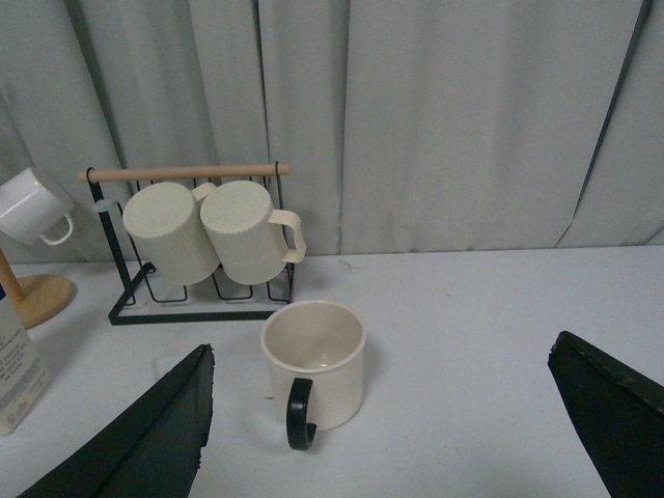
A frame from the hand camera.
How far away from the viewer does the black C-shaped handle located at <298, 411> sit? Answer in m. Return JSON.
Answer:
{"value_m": 0.32}
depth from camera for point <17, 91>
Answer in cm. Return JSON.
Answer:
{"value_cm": 47}
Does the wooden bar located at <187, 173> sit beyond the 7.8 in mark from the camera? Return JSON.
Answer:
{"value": true}
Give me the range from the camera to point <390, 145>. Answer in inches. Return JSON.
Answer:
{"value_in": 21}
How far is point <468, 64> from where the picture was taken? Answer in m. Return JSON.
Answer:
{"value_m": 0.47}
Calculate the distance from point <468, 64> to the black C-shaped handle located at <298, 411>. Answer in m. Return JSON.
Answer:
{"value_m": 0.42}
